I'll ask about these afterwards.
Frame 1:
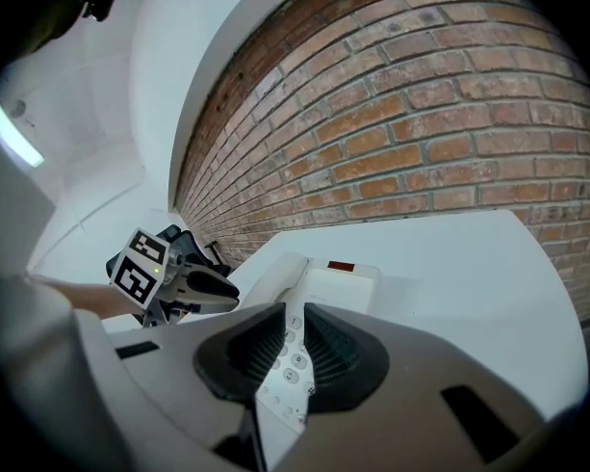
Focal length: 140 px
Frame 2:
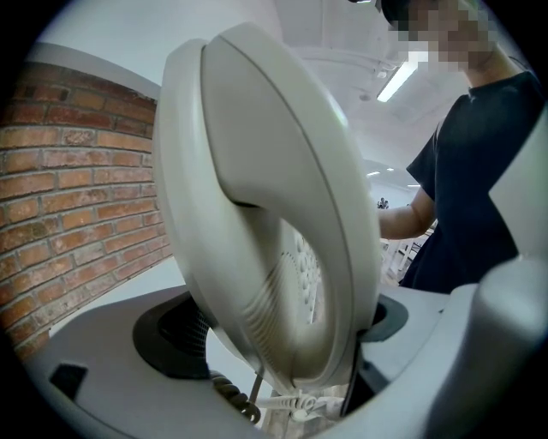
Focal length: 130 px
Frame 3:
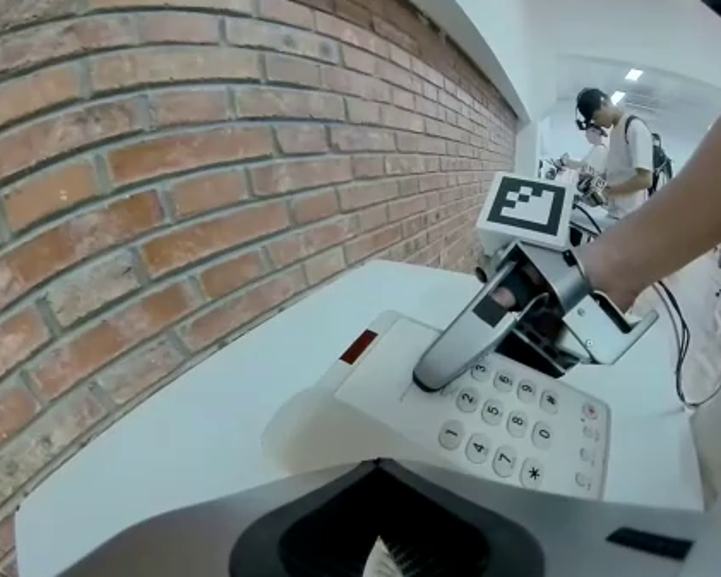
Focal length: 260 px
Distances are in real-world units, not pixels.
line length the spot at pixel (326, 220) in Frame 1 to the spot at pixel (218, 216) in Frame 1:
910 millimeters.
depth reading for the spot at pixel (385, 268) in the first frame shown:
250 millimeters.
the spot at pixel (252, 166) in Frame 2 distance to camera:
60 millimeters.
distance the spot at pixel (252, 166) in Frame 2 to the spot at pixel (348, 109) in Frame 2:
3535 millimeters.
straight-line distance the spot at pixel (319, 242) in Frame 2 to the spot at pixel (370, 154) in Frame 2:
3644 millimeters.
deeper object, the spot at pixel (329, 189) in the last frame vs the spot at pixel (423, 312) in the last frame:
The spot at pixel (329, 189) in the last frame.
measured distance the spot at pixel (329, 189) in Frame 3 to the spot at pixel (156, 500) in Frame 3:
533 millimeters.
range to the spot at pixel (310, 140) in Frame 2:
52 millimeters.
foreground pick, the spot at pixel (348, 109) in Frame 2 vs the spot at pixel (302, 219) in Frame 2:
The spot at pixel (302, 219) in Frame 2.
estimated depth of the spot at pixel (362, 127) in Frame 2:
2237 millimeters.
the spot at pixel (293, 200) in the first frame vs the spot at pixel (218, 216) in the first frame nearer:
The spot at pixel (293, 200) in the first frame.
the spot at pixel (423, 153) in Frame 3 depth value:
773 millimeters.
